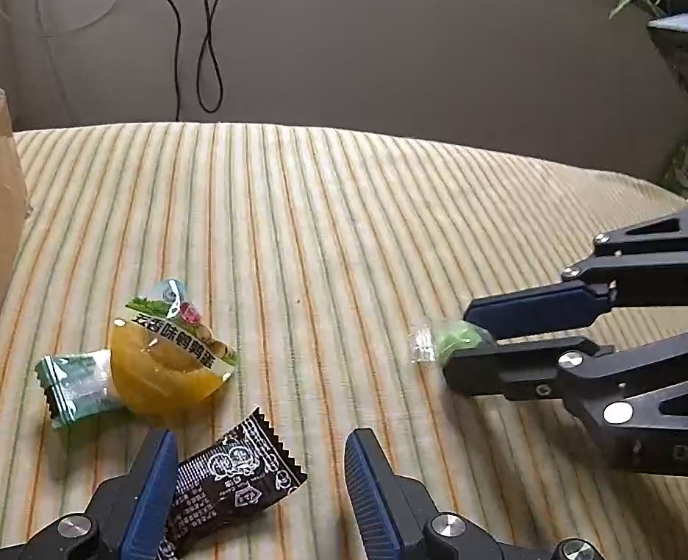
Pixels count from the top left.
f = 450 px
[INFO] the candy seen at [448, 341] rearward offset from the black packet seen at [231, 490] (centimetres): 6
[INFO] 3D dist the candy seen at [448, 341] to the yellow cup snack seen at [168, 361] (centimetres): 10
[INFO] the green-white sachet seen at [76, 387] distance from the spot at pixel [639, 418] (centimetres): 15
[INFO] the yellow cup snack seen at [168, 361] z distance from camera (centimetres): 12
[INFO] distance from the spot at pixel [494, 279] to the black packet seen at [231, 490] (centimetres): 15
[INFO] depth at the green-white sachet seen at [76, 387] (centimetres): 11
